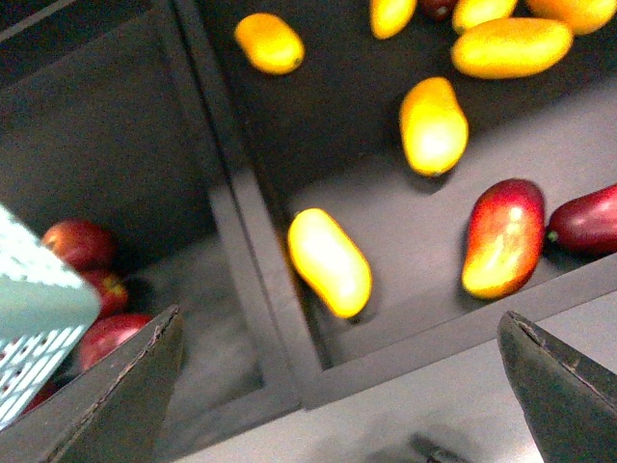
### The apple near (82,243) within 21cm of the fingers' ends?
1) No
2) Yes
1

